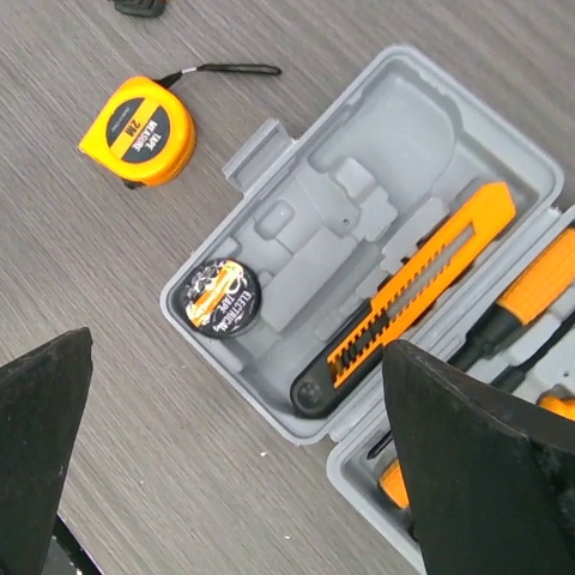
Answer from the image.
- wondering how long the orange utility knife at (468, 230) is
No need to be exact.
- Around 16 centimeters
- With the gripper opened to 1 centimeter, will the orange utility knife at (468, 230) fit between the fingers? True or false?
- False
